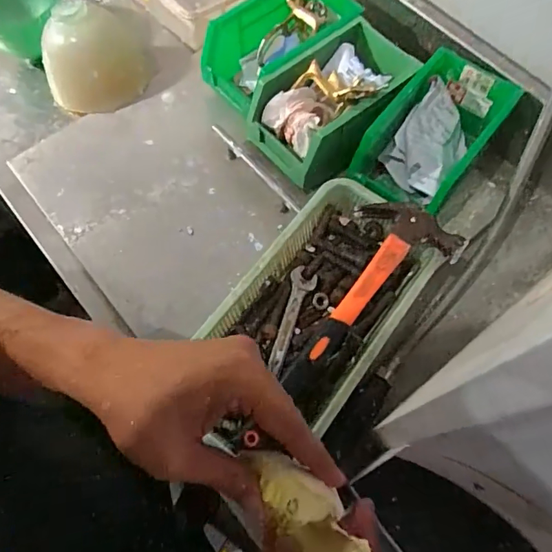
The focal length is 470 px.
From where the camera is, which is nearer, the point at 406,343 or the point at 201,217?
the point at 406,343

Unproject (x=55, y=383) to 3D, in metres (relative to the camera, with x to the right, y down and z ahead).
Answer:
(-0.124, 0.061, 0.266)

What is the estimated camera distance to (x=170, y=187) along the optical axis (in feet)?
1.75

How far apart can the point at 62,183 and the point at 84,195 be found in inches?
1.22

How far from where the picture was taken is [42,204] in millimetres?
535

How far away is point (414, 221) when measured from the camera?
1.428 feet

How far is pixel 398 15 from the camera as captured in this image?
0.55 metres

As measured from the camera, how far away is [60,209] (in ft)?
1.73

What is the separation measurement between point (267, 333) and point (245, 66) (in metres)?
0.34

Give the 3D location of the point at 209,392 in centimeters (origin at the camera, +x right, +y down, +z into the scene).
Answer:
(-3.5, 6.1, 24.8)

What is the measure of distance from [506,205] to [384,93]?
167 millimetres

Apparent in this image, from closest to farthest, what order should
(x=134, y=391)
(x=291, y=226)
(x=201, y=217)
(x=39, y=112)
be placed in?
1. (x=134, y=391)
2. (x=291, y=226)
3. (x=201, y=217)
4. (x=39, y=112)

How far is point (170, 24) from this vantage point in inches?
25.88

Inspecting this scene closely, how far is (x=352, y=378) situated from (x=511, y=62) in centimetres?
37.7

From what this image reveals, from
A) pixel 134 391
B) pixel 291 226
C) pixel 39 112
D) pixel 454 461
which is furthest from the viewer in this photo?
pixel 39 112

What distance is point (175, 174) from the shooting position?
53.9 centimetres

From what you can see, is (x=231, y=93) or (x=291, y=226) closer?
(x=291, y=226)

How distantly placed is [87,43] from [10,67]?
0.17m

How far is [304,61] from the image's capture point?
0.50m

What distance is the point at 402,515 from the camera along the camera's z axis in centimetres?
40.3

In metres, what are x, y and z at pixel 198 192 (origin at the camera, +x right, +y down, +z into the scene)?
(-0.088, -0.094, 0.533)

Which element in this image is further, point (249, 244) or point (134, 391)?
point (249, 244)

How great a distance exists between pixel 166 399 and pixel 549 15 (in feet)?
1.62
